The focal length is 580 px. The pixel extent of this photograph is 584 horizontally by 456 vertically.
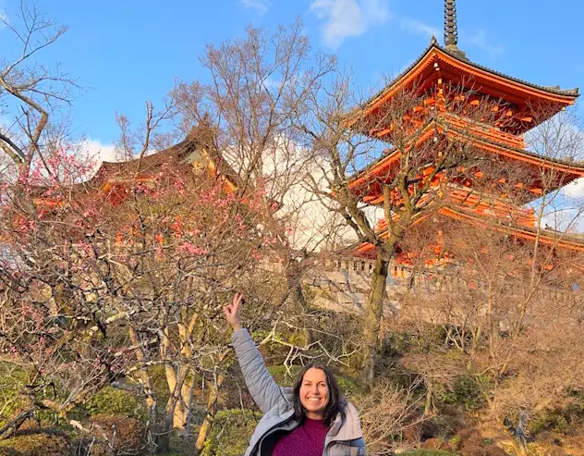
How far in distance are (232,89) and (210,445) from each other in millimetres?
7370

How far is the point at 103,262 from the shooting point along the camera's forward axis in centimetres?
562

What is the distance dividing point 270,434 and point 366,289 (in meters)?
13.8

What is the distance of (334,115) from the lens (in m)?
13.6

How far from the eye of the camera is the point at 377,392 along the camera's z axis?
1101 cm

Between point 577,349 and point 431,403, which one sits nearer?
point 577,349

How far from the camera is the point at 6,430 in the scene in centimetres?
496

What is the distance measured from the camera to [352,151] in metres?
13.7

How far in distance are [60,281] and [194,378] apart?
2960 mm

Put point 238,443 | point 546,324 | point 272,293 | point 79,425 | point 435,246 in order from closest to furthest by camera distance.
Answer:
point 79,425, point 238,443, point 272,293, point 546,324, point 435,246

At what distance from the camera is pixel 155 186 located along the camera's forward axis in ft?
33.1

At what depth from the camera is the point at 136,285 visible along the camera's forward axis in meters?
6.90

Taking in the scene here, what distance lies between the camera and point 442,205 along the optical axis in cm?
1500

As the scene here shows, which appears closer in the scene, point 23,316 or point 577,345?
point 23,316

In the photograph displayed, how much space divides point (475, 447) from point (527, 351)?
2.96 m

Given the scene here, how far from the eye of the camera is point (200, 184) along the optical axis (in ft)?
37.4

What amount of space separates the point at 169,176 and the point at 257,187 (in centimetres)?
198

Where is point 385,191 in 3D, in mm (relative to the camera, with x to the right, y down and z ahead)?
(2369, -930, 14506)

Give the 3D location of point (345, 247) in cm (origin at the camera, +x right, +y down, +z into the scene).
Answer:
(140, 51, 1510)

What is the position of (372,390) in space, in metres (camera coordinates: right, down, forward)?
(1.49, 3.00, 10.49)

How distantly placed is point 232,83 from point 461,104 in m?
11.3

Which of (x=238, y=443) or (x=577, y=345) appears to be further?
(x=577, y=345)

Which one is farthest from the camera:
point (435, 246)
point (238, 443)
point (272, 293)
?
point (435, 246)
